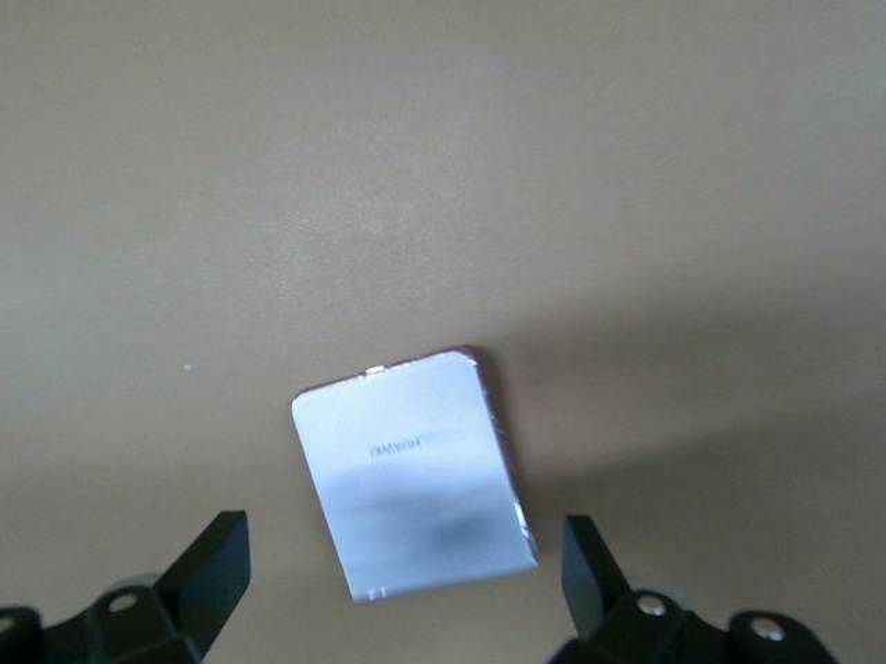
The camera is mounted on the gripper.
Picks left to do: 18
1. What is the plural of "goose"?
Geese
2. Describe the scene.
A shiny, pale bluish-silver device with rounded corners lies on a plain beige-grey surface. Two black gripper fingers reach in from the bottom corners, and soft shadows fall to the right.
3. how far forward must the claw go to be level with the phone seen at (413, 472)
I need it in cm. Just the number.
3.2
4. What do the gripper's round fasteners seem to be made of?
They seem to be made of metal.
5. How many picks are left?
There are 18 picks left.
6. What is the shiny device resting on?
It is resting on a plain beige-grey surface.
